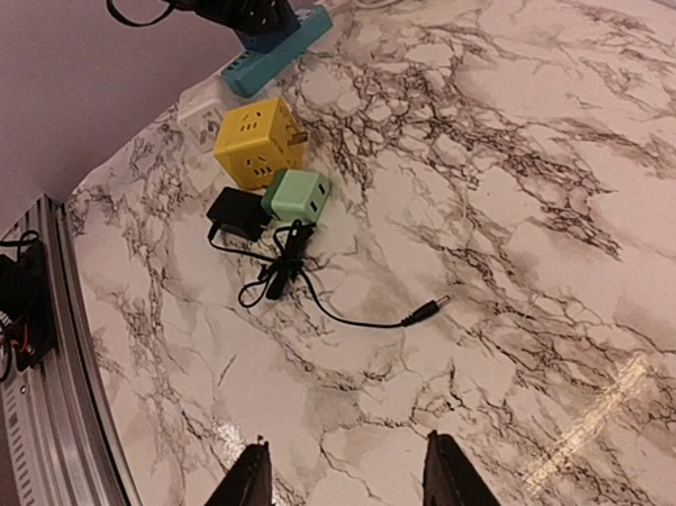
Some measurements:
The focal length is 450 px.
Input: To bring the yellow cube socket located at (x=260, y=139) within the gripper's grasp, should the gripper travel toward the camera image's left side?
Output: yes
Input: Would you disagree or agree with calling it a mistake to say the yellow cube socket located at (x=260, y=139) is left of the gripper from the camera's view?
Output: disagree
